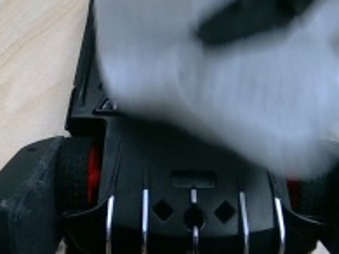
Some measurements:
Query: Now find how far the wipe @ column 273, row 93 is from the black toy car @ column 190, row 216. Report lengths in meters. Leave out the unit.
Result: 0.036
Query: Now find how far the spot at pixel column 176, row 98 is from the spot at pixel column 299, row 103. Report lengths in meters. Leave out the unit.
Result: 0.029
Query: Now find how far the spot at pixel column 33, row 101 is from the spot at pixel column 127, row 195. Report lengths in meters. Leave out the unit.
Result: 0.084
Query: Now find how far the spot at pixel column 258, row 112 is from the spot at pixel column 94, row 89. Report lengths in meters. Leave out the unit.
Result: 0.040
